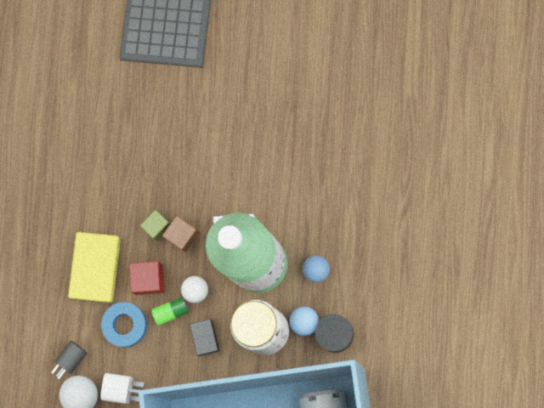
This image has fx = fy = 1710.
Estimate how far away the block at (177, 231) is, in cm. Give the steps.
Actual size ~ 4.3 cm
Endpoints: (169, 225), (192, 242)
Size in the image = sqrt((192 - 169)**2 + (242 - 225)**2) = 29 px
Distance from the camera = focal length * actual size / size in the image = 1710 * 4.3 / 29 = 253.6 cm
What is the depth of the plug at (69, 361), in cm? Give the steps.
Actual size ~ 3.2 cm
Endpoints: (59, 354), (76, 367)
Size in the image = sqrt((76 - 59)**2 + (367 - 354)**2) = 21 px
Distance from the camera = focal length * actual size / size in the image = 1710 * 3.2 / 21 = 260.6 cm
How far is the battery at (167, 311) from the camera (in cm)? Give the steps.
Actual size ~ 5.2 cm
Endpoints: (154, 317), (186, 304)
Size in the image = sqrt((186 - 154)**2 + (317 - 304)**2) = 35 px
Distance from the camera = focal length * actual size / size in the image = 1710 * 5.2 / 35 = 254.1 cm
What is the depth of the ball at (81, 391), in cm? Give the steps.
Actual size ~ 5.4 cm
Endpoints: (59, 391), (96, 391)
Size in the image = 96 - 59 = 37 px
Distance from the camera = focal length * actual size / size in the image = 1710 * 5.4 / 37 = 249.6 cm
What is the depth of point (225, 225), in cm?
232.0
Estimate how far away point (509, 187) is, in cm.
255.4
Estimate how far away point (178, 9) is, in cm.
264.0
